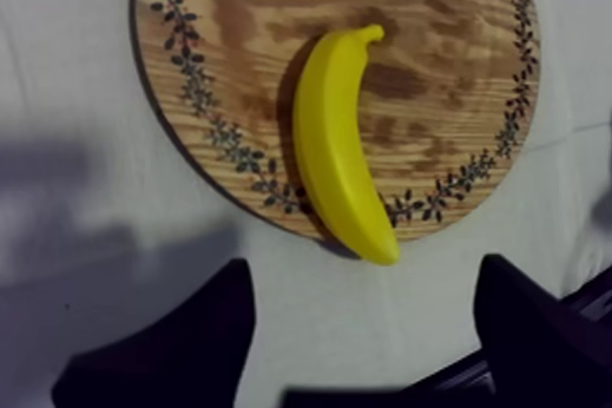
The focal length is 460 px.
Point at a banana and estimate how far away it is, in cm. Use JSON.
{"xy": [333, 142], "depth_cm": 24.6}
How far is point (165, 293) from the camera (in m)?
0.245
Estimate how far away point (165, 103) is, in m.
0.233
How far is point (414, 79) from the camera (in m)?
0.323
